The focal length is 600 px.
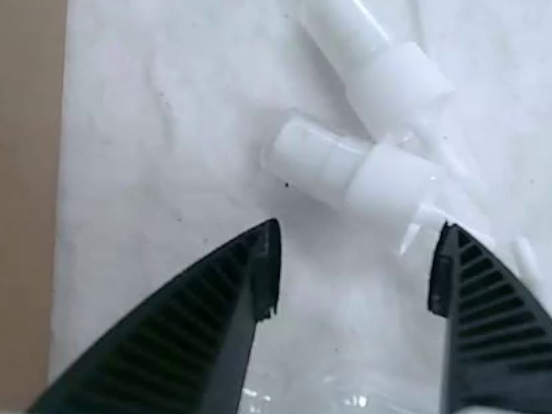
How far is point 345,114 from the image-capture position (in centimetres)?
17.1

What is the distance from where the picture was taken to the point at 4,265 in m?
0.13

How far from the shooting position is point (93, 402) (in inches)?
3.51

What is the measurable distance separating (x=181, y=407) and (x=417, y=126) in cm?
10.5

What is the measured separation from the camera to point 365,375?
16.4 centimetres

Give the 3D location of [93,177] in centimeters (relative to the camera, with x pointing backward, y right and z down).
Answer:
(-17.0, -5.0, -0.8)

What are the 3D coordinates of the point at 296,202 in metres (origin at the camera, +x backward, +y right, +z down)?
(-0.169, 0.006, -0.001)

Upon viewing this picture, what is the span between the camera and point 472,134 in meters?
0.17

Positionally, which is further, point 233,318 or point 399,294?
point 399,294

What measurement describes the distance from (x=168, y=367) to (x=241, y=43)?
0.350 ft

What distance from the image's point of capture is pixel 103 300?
0.17m

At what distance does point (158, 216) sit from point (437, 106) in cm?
8.3

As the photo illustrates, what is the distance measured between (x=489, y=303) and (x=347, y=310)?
0.06 m

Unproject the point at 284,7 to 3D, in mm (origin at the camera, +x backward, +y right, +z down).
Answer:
(-176, 3, -59)

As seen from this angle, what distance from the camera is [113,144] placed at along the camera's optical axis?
0.561ft

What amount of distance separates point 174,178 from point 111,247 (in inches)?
0.97

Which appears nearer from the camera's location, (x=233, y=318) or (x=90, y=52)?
(x=233, y=318)

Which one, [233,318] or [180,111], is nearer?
[233,318]

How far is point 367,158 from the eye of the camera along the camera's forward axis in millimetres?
146

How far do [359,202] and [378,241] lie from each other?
2.5 centimetres

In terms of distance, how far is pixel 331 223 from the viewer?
0.17 m
